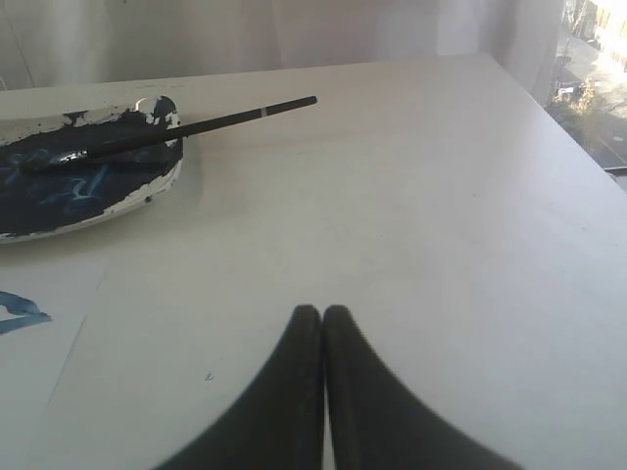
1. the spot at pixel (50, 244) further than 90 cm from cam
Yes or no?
no
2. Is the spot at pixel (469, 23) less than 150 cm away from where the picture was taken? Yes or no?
yes
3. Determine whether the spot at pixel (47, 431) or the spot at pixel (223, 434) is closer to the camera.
The spot at pixel (223, 434) is nearer the lens.
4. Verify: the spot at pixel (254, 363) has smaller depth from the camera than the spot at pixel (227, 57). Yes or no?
yes
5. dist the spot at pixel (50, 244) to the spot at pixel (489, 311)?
About 35.3 cm, straight-line.
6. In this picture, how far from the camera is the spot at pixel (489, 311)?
Estimated at 31.9 cm.
